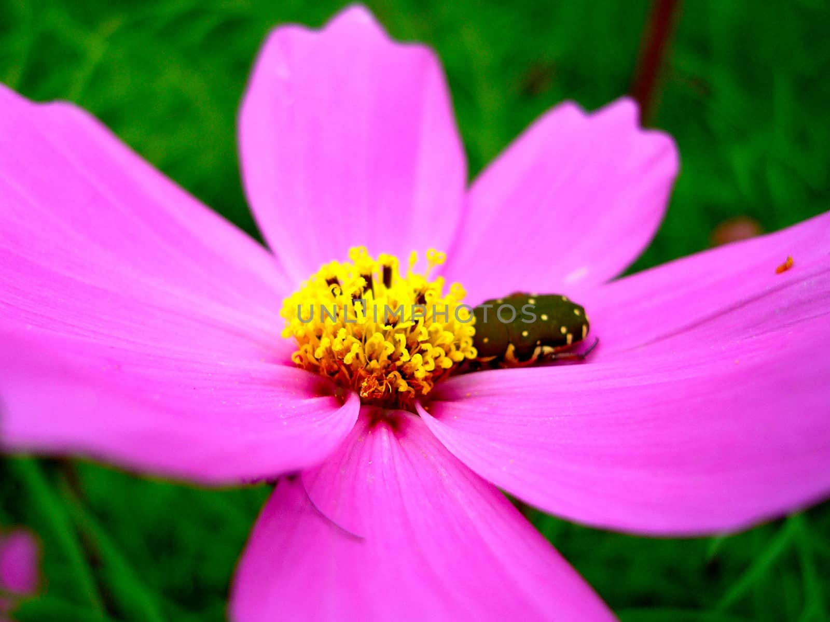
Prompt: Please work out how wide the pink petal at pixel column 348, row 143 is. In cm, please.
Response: 2.1 cm.

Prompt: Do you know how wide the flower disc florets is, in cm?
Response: 1.5 cm.

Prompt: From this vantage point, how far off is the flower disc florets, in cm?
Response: 8.4 cm.

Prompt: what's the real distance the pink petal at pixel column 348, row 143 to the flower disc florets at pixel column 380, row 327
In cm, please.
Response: 2.5 cm.

